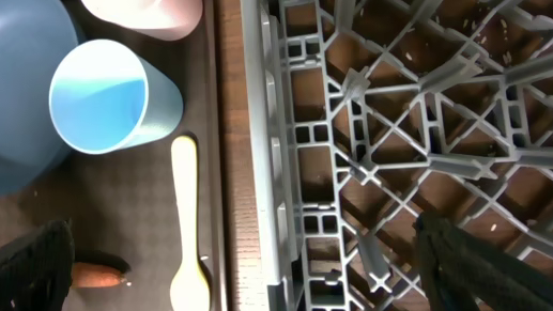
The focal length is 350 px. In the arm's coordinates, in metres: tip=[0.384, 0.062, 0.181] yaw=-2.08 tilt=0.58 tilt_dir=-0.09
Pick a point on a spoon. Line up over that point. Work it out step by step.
Spoon: pixel (190, 297)
Going straight down, the gripper lands at: (287, 198)
Error right in the image ~ -0.088 m
Error up in the image ~ -0.091 m
Image right, in the arm's axes = (cos(yaw), sin(yaw)) = (cos(-2.08), sin(-2.08)) = (-0.487, -0.873)
Image up, in the arm's axes = (-sin(yaw), cos(yaw)) = (0.873, -0.487)
Move = error right * image right + error up * image up = -0.088 * (-0.487, -0.873) + (-0.091) * (0.873, -0.487) = (-0.037, 0.121) m
New position = tip + move = (0.384, 0.062) + (-0.037, 0.121) = (0.347, 0.183) m
Length of the move = sqrt((-0.037)**2 + 0.121**2) = 0.127 m
Lined up to begin with (within 0.02 m)? 0.127 >= 0.02, so no
